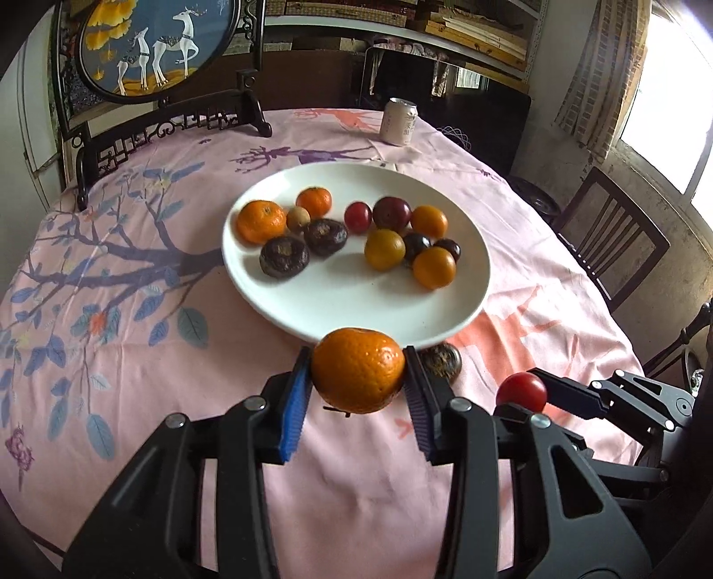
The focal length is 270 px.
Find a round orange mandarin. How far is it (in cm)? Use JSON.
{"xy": [358, 370], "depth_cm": 9.9}
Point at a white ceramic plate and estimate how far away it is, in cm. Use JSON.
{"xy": [357, 307], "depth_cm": 22.2}
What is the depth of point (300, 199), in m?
0.268
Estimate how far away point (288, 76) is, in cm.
87.6
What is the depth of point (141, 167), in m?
0.334
